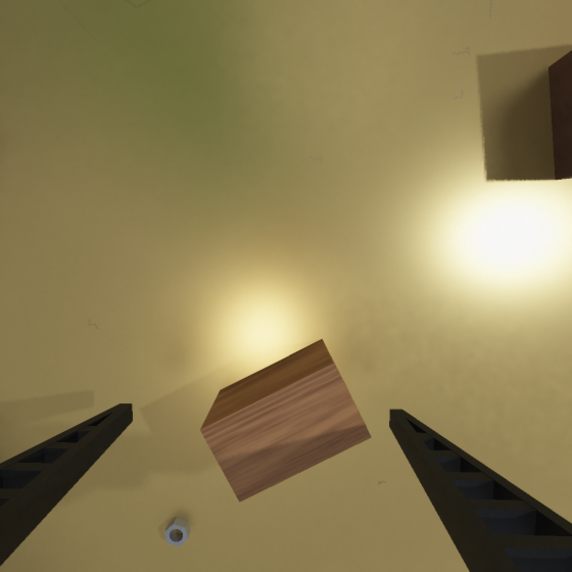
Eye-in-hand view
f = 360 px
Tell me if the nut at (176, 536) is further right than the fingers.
no
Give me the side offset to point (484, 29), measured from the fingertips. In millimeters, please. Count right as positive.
+93
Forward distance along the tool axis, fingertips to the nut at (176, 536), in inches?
1.1
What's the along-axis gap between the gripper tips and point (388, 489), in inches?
1.2
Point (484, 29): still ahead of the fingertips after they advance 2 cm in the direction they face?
yes
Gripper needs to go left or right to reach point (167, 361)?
left
